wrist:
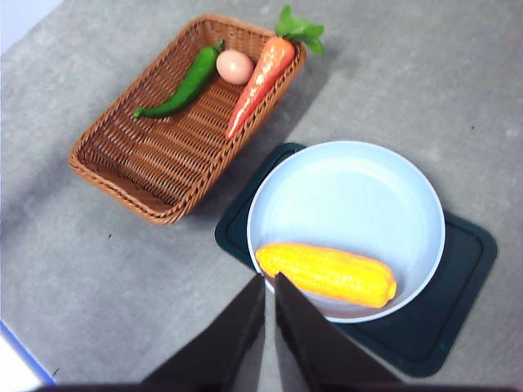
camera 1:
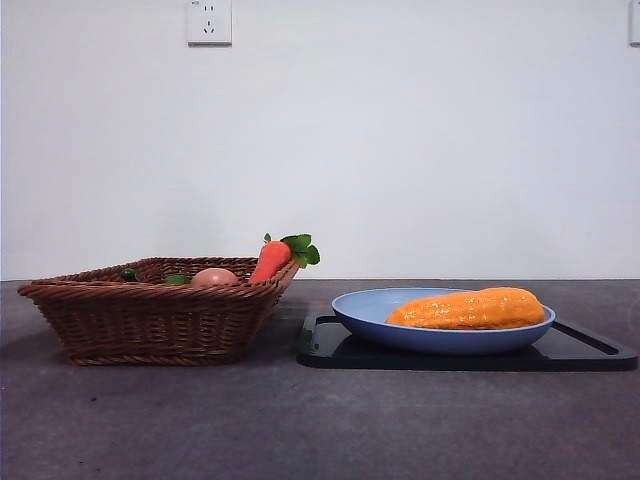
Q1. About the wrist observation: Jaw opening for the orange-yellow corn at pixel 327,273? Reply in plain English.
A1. In reality, the orange-yellow corn at pixel 327,273 is 4.6cm wide.

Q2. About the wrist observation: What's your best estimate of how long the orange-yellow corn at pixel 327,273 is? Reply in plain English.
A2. The longest side of the orange-yellow corn at pixel 327,273 is approximately 13.7cm.

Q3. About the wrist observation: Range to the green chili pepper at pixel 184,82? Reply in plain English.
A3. In camera coordinates, the green chili pepper at pixel 184,82 has a depth of 52.0cm.

